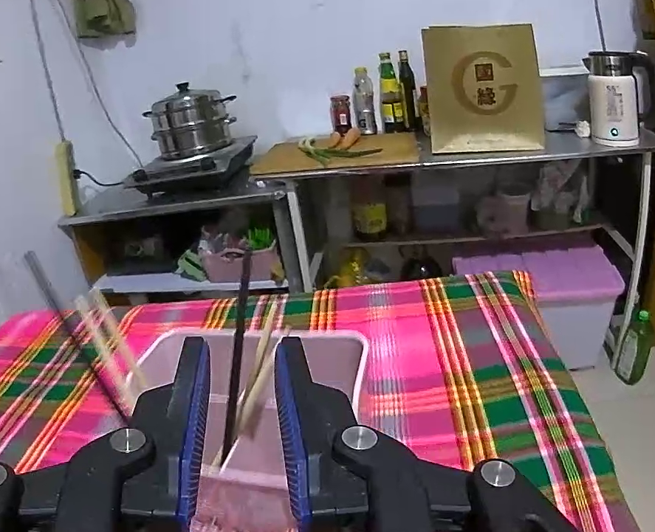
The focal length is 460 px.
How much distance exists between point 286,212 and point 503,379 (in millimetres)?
851

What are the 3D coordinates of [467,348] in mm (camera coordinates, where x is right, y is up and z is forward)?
(150, -87, 458)

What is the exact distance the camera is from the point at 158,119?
1.234 m

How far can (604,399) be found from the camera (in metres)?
1.163

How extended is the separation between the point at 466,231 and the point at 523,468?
1.192 metres

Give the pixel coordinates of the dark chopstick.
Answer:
(237, 356)

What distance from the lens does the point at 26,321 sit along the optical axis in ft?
2.024

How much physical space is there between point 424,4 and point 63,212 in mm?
1346

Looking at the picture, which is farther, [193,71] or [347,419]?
[193,71]

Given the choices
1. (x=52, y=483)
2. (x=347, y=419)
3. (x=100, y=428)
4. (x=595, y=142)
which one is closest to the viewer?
(x=52, y=483)

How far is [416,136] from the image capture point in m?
1.276

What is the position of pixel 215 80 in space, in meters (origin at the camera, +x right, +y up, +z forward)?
(-0.379, 0.656, 1.470)

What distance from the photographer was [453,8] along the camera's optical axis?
1270 mm

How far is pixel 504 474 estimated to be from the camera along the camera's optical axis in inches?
2.83

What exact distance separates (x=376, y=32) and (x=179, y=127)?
709 mm

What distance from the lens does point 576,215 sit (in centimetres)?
134.9

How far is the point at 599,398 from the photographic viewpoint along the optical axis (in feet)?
3.854
